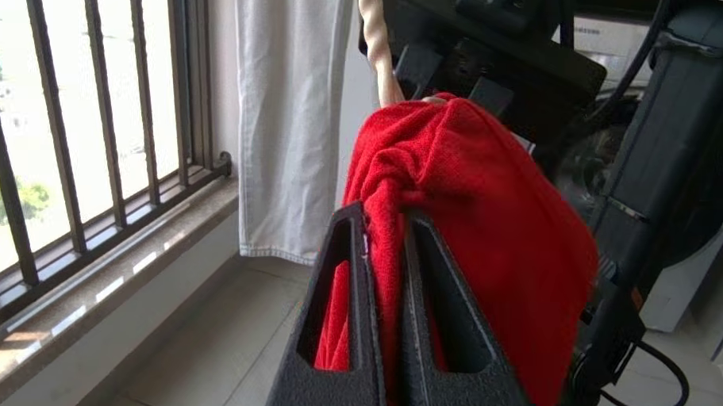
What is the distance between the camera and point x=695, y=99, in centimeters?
36.1 centimeters
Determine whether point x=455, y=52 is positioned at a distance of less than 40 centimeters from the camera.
yes
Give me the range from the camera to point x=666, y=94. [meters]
0.378 meters
